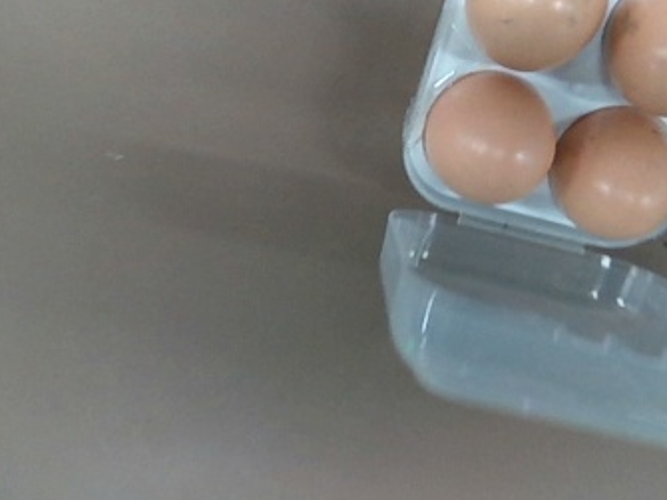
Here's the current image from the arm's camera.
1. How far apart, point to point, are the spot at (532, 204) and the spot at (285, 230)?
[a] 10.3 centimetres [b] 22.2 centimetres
[a] 10.3 centimetres
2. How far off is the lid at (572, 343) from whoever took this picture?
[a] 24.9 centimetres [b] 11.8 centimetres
[a] 24.9 centimetres
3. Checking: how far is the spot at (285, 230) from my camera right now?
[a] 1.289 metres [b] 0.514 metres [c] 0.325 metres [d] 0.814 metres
[c] 0.325 metres
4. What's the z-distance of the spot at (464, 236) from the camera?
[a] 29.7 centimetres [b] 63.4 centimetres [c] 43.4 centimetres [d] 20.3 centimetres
[a] 29.7 centimetres
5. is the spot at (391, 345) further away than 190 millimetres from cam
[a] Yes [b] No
[a] Yes
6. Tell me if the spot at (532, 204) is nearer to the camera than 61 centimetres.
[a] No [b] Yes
[b] Yes
